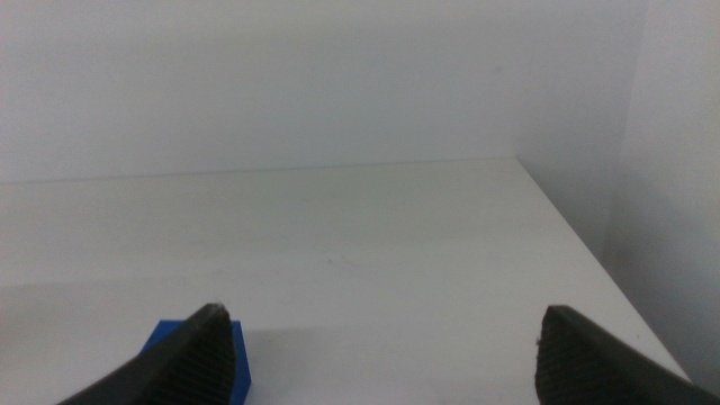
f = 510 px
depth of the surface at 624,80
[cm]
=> It's about 62.9 cm away.
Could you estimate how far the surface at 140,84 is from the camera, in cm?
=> It's 61.1 cm away.
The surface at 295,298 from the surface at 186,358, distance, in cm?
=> Estimated: 34.1 cm.
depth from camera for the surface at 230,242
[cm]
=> It's about 51.6 cm away.
